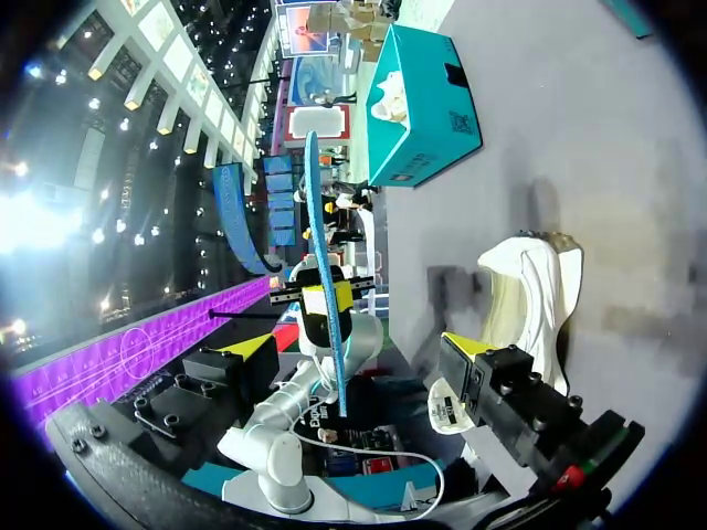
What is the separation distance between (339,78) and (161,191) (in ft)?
20.586

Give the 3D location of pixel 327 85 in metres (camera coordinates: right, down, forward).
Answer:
(-1.032, -5.582, 6.260)

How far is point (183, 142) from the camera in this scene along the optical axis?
184.63 inches

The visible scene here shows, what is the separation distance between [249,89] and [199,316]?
8.268m

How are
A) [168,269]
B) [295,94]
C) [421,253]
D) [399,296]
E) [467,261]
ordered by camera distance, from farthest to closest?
[295,94] → [168,269] → [399,296] → [421,253] → [467,261]

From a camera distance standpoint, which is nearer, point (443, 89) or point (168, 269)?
point (443, 89)

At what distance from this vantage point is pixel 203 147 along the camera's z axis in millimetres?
5520

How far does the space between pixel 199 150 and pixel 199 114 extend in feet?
3.811

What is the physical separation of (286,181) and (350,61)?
4394 millimetres

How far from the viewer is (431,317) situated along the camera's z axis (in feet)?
1.982

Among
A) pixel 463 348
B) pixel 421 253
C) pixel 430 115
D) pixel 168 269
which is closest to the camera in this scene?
pixel 463 348

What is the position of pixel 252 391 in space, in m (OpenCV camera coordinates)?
(-0.044, 0.058, 0.078)

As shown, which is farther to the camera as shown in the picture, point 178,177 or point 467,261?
point 178,177

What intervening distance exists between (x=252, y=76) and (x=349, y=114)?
171.20 inches

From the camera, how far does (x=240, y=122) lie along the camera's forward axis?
6811 millimetres

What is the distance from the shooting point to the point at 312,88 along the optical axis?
6307 mm

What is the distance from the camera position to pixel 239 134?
6.910m

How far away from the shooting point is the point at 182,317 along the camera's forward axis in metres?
5.363

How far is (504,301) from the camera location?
9.27 inches

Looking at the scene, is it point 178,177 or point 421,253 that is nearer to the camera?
point 421,253

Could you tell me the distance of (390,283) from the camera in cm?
102.7

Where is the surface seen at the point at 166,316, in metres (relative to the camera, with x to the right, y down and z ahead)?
(-5.348, 1.737, 4.706)

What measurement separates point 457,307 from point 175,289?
708.1 centimetres
